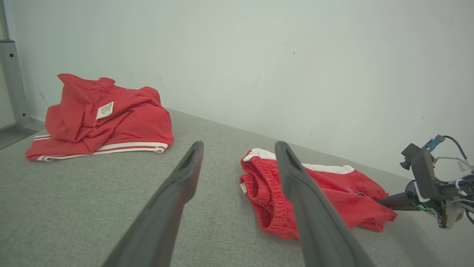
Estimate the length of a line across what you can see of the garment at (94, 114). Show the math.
True size ≈ 18.2 cm
Edges: (46, 118), (165, 109)
Size in pixels = sqrt((165 - 46)^2 + (118 - 109)^2) = 119 px
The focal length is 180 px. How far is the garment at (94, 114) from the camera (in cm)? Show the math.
Depth = focal length * true size / size in pixels = 180 * 18.2 / 119 = 27.5 cm
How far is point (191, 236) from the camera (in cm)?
20.1
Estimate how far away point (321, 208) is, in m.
0.06
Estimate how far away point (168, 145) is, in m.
0.31
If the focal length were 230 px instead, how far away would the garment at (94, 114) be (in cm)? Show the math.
Depth = focal length * true size / size in pixels = 230 * 18.2 / 119 = 35.2 cm
